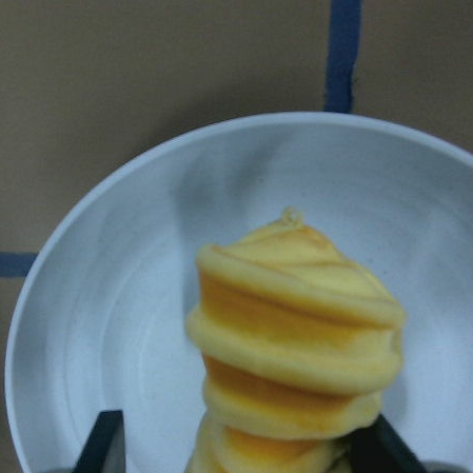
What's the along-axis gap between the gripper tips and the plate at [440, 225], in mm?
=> The fingertips would come level with the plate at [440, 225] after a forward move of 9 millimeters.
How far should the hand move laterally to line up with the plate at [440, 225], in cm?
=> Centering the tool tip on the plate at [440, 225] calls for a sideways translation of 6.9 centimeters to the right.
